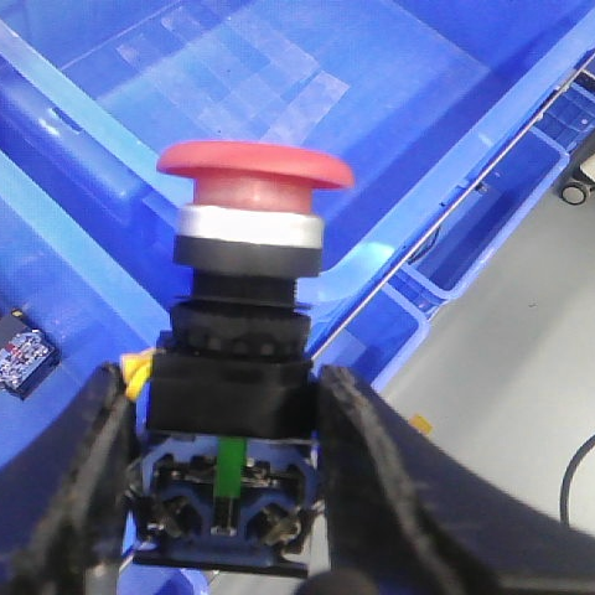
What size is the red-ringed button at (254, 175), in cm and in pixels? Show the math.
Actual span ≈ 3.9 cm
Edge pixels: (157, 168), (352, 184)
Span in the image = √((352 − 157)² + (184 − 168)²) = 196 px
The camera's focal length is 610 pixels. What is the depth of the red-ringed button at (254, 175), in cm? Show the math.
Depth = focal length × actual span ÷ span in the image = 610 × 3.9 ÷ 196 = 12.1 cm
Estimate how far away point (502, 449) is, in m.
1.111
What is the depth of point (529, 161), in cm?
109.3
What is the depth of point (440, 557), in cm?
6.9
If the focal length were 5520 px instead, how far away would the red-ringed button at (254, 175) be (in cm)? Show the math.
Depth = focal length × actual span ÷ span in the image = 5520 × 3.9 ÷ 196 = 109.8 cm
